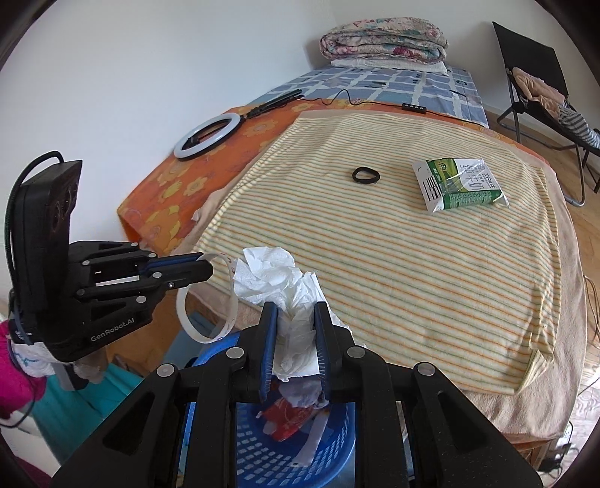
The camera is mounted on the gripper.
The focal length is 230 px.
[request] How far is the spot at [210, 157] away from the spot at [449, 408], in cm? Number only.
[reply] 66.4
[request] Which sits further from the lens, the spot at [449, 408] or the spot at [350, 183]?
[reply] spot at [350, 183]
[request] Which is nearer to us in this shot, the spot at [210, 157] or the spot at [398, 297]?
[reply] spot at [398, 297]
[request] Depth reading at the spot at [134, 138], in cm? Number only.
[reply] 58.7
